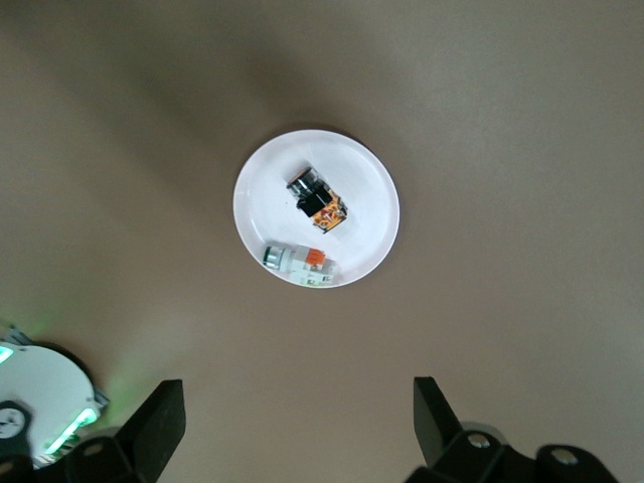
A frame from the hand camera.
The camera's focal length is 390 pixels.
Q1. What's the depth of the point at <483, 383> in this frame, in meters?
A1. around 0.515 meters

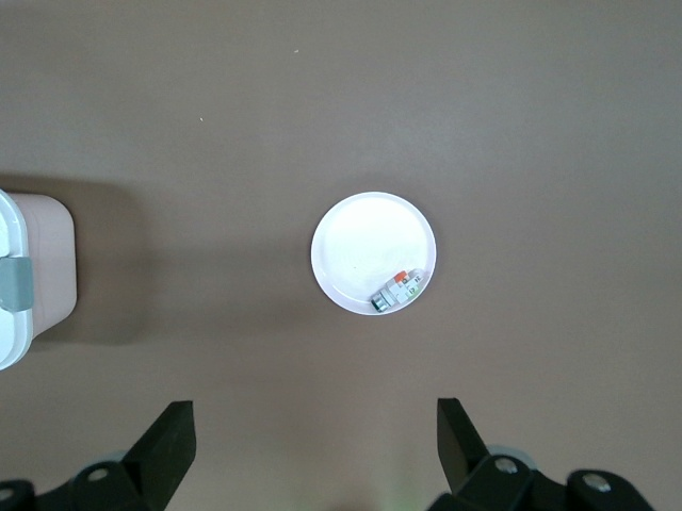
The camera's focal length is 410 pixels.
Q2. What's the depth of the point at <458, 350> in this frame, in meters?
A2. around 0.650 meters

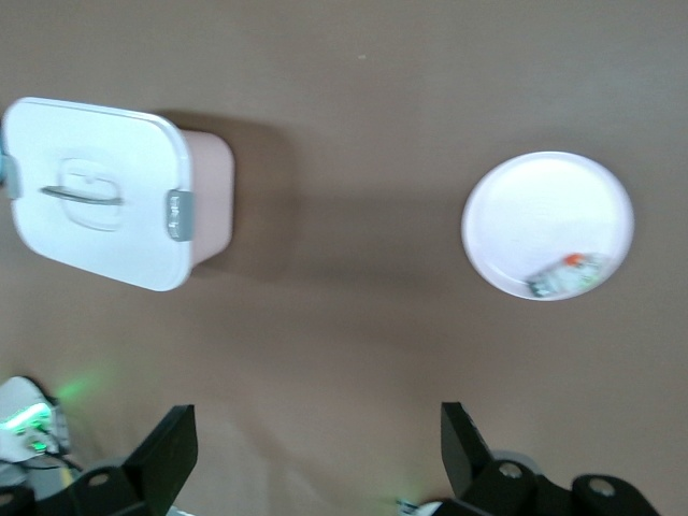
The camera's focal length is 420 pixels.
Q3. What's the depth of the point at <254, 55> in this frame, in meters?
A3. around 0.603 meters

